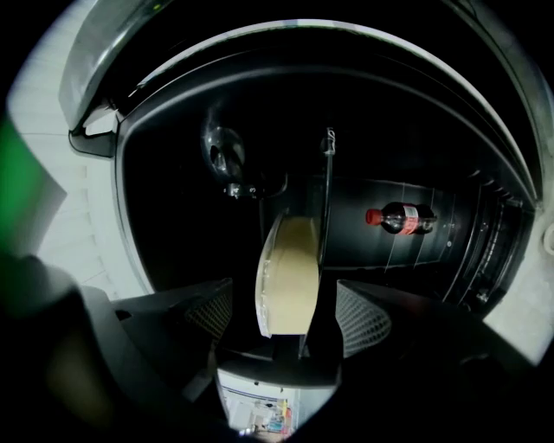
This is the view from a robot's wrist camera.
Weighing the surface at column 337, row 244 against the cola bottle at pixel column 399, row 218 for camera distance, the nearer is the cola bottle at pixel column 399, row 218.
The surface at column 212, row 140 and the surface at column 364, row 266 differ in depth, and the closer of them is the surface at column 212, row 140.
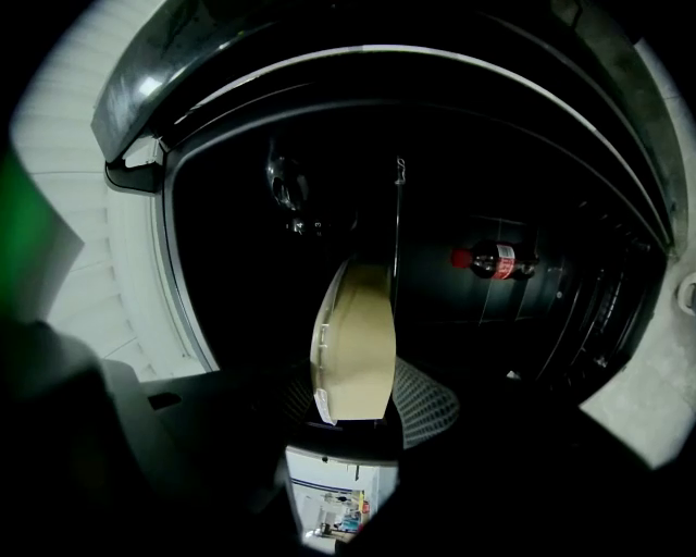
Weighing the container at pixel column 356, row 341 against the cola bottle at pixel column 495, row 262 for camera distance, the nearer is the container.
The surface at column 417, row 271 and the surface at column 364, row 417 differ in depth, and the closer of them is the surface at column 364, row 417.
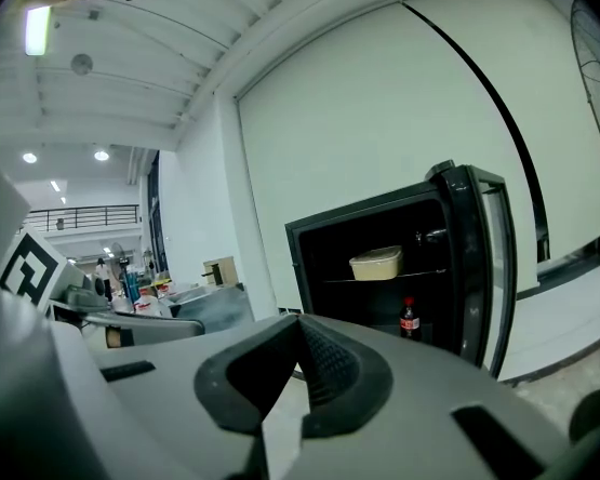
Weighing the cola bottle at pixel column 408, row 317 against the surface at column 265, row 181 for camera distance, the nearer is the cola bottle at pixel column 408, row 317.
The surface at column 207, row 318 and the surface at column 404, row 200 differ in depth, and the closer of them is the surface at column 404, row 200.
